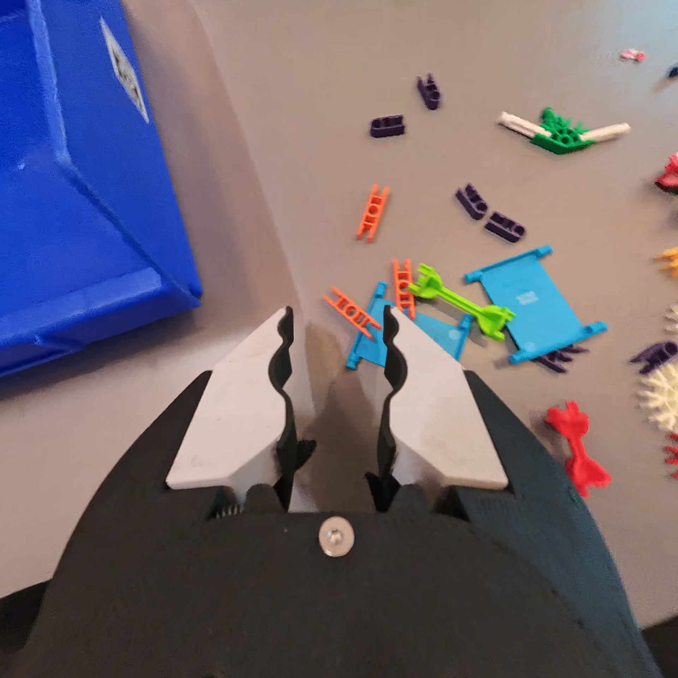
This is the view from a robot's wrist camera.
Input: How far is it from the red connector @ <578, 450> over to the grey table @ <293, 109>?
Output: roughly 27.3 cm
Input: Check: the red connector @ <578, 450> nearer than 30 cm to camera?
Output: yes
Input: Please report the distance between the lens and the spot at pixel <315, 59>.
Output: roughly 20.7 cm
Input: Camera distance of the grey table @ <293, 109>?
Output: roughly 20.0 cm
